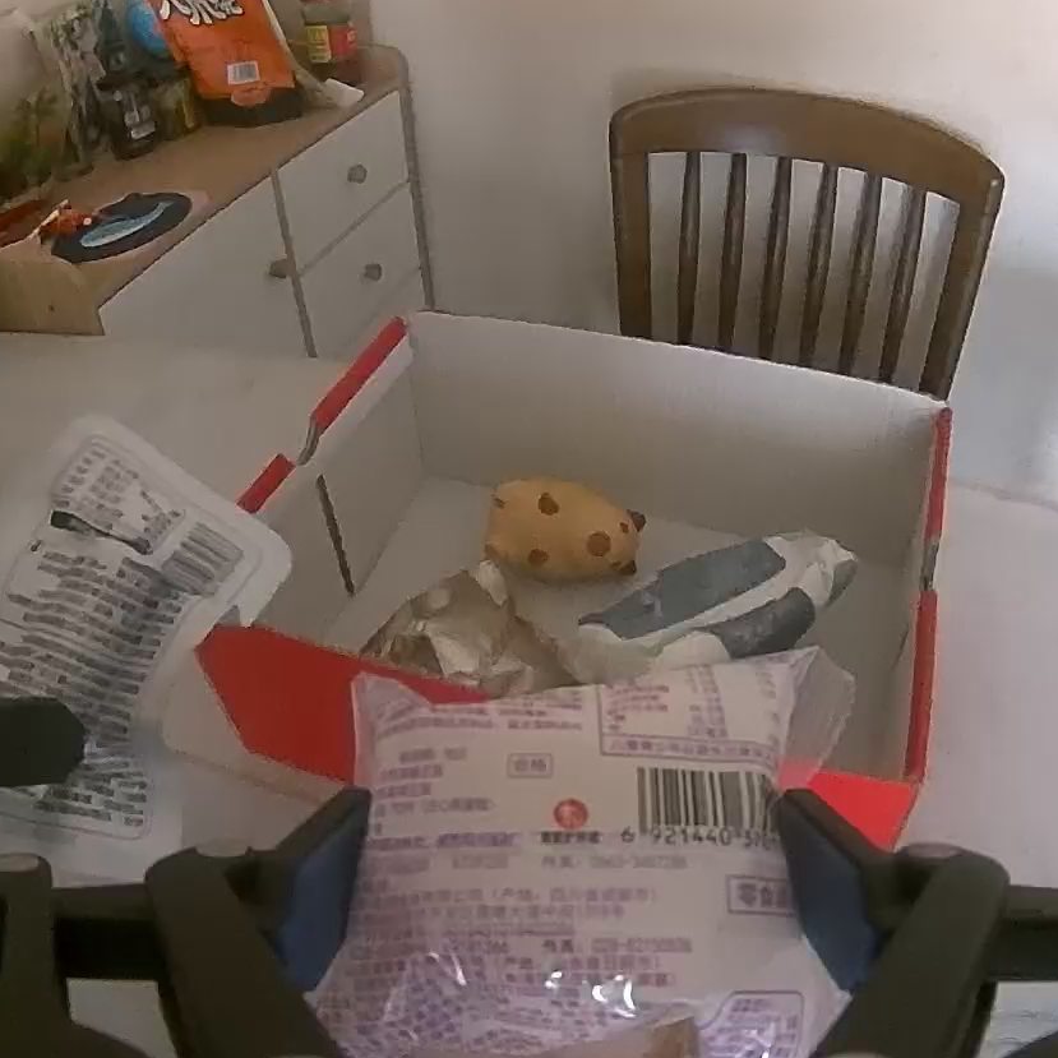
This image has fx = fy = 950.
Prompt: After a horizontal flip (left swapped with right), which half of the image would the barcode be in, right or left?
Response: left

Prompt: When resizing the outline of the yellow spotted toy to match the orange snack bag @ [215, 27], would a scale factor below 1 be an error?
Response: yes

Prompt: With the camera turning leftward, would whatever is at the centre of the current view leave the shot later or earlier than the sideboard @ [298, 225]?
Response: earlier

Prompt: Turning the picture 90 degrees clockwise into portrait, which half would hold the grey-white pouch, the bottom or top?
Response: bottom

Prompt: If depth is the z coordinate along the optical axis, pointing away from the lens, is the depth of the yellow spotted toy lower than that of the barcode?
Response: no

